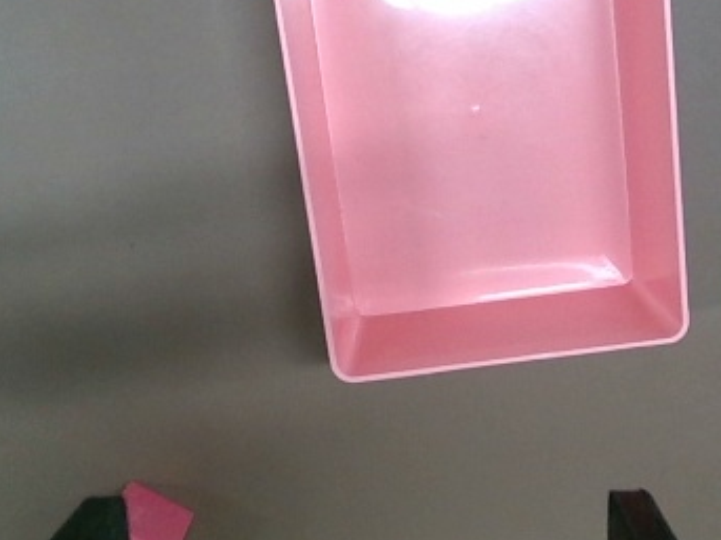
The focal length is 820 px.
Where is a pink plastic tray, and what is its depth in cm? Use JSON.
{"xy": [476, 5], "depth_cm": 59.3}
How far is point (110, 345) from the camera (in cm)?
64.5
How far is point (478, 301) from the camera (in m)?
0.641
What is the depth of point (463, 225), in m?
0.629
